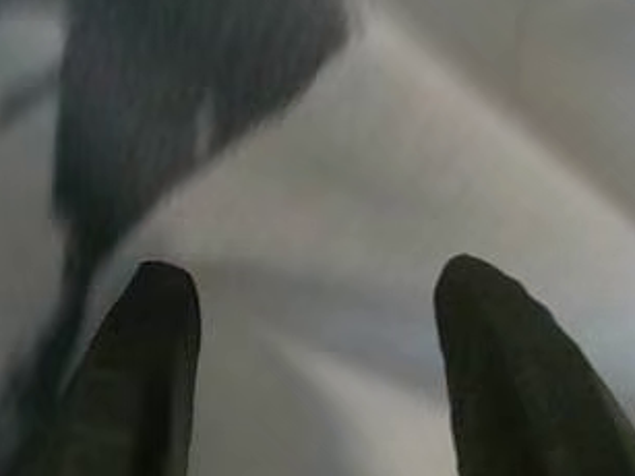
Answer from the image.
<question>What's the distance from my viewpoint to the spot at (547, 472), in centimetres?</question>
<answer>7.3 centimetres from the camera.</answer>
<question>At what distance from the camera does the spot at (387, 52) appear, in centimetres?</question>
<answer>Looks like 10.2 centimetres.</answer>
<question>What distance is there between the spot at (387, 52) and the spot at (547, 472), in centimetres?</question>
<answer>Just about 5.2 centimetres.</answer>
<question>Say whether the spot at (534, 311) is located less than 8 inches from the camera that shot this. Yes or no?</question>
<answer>Yes.</answer>
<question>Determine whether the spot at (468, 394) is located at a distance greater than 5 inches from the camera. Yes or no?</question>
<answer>No.</answer>
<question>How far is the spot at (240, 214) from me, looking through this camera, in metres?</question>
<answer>It's about 0.103 metres away.</answer>
